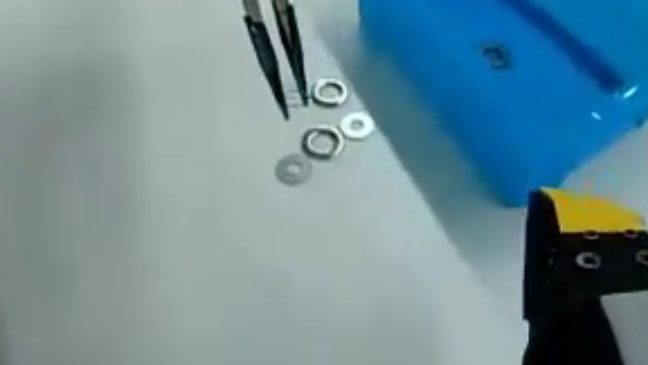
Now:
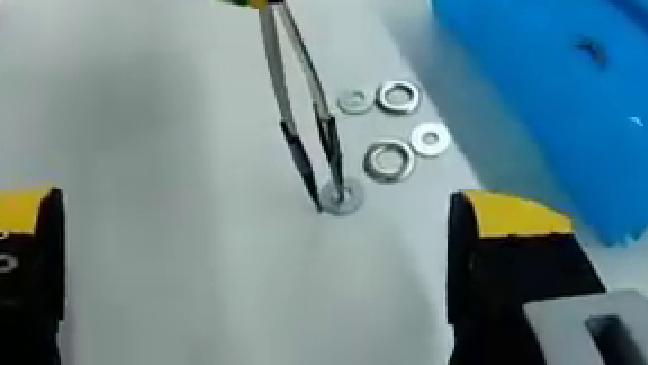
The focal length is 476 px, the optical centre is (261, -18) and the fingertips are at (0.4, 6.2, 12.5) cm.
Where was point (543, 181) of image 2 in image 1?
[454, 157]
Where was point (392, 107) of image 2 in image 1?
[324, 100]
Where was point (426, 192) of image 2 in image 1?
[352, 169]
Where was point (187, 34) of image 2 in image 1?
[146, 39]
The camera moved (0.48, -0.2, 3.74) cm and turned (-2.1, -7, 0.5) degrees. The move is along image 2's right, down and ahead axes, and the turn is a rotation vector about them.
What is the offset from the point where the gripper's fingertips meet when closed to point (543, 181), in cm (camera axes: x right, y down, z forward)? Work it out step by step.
Match in image 1: (454, 157)
Lens distortion: too large to triangulate
Depth by eye ≈ 13.9 cm
Right of the camera ≈ 10.2 cm
Down from the camera ≈ 7.2 cm
Offset = (right, down, depth) − fingertips = (10.2, 7.2, 13.9) − (0.4, 6.2, 12.5) = (9.8, 1.0, 1.4) cm
Would closing now pinch that exact spot? no
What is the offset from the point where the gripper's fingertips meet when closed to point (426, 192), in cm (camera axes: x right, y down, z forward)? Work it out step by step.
Match in image 1: (352, 169)
Lens distortion: too large to triangulate
Depth by eye ≈ 15.0 cm
Right of the camera ≈ 5.8 cm
Down from the camera ≈ 7.5 cm
Offset = (right, down, depth) − fingertips = (5.8, 7.5, 15.0) − (0.4, 6.2, 12.5) = (5.4, 1.3, 2.5) cm
Would closing now pinch that exact spot? no
